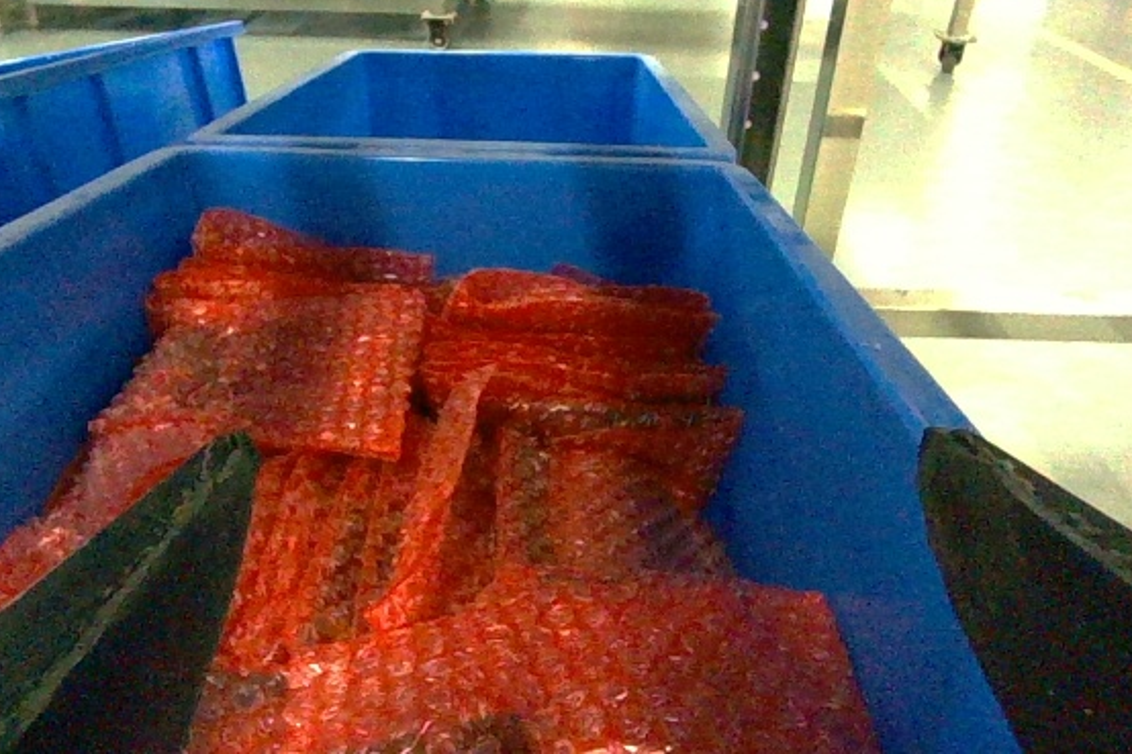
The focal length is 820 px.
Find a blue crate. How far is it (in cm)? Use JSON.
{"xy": [401, 99], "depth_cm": 94.5}
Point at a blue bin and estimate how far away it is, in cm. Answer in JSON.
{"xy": [56, 121], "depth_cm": 60.7}
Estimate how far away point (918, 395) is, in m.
0.23
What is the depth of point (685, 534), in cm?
35.1
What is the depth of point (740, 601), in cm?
24.4
